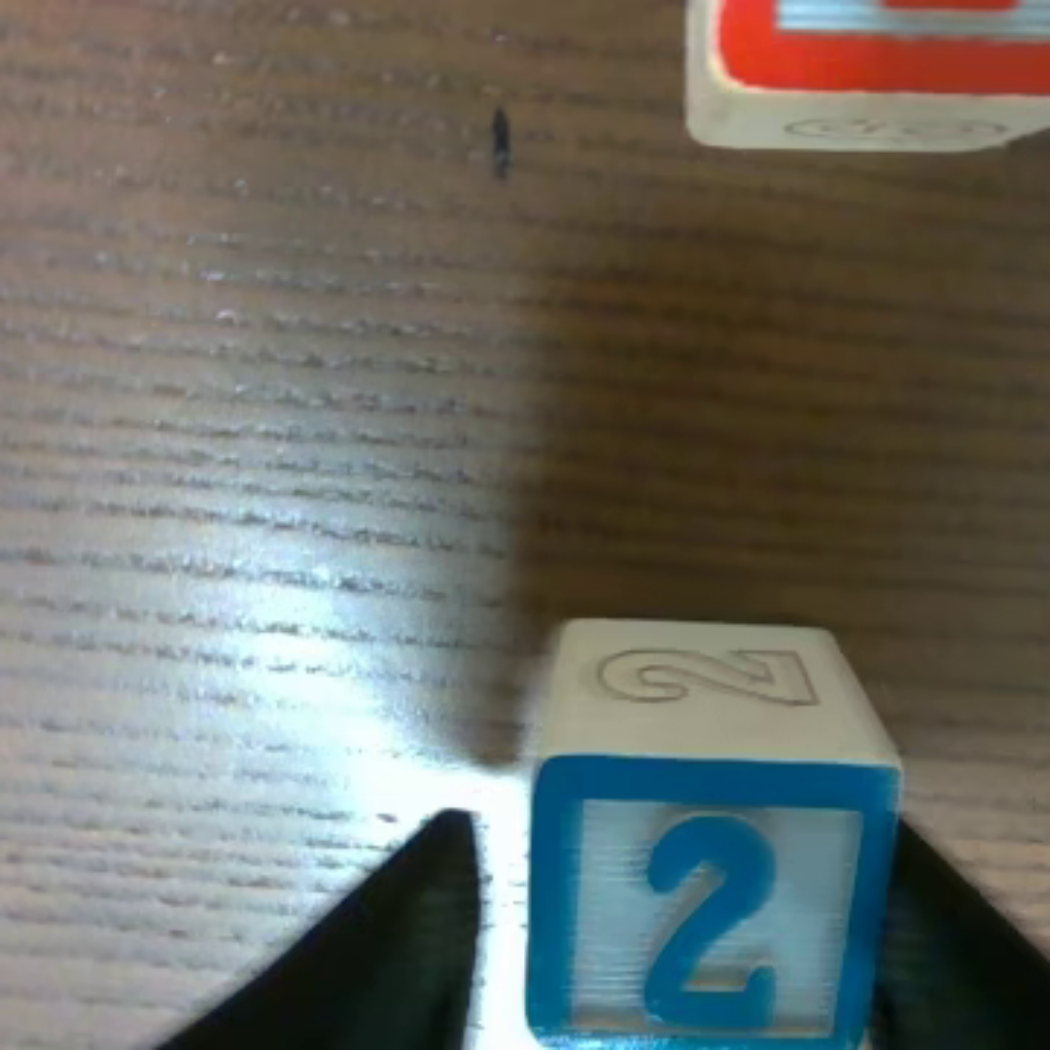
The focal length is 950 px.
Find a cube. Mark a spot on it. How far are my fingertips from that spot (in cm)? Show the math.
Where the fingertips would meet: pixel (650, 861), depth: about 9.5 cm
Cube: pixel (716, 797), depth: about 7.5 cm
Forward = object depth - fingertip depth = 7.5 - 9.5 = -2.0 cm
Right of the fingertips: about 0.5 cm
Down from the fingertips: about -1.2 cm
Straight-line distance = sqrt(forward^2 + right^2 + down^2) = sqrt((-2.0)^2 + 0.5^2 + (-1.2)^2) = 2.4 cm
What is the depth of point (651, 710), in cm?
8.2
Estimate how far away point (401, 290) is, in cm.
9.4
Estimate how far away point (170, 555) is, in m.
0.100
